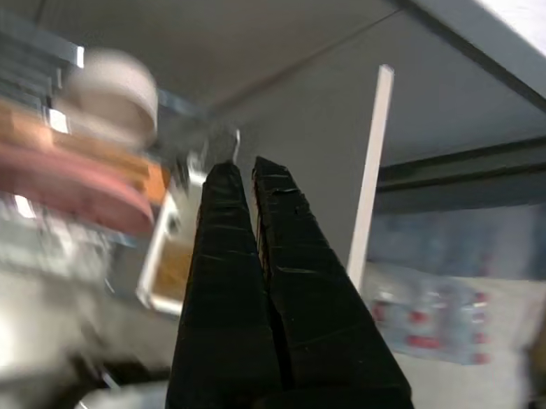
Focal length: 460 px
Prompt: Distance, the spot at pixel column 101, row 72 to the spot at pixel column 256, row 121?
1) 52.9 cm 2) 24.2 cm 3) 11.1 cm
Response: 2

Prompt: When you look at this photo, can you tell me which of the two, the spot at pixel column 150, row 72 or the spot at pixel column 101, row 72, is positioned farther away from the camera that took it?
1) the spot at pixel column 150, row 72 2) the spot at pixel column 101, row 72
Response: 1

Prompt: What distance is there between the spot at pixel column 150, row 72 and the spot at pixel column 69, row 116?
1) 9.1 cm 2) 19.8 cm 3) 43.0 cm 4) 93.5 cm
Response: 2

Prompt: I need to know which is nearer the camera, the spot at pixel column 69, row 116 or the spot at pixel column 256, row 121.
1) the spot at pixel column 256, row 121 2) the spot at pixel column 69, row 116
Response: 2

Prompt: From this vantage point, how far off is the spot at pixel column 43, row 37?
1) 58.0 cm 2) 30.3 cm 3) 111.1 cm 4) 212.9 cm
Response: 1

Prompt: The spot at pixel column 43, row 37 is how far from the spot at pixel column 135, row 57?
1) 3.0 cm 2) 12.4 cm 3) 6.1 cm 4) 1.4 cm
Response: 2

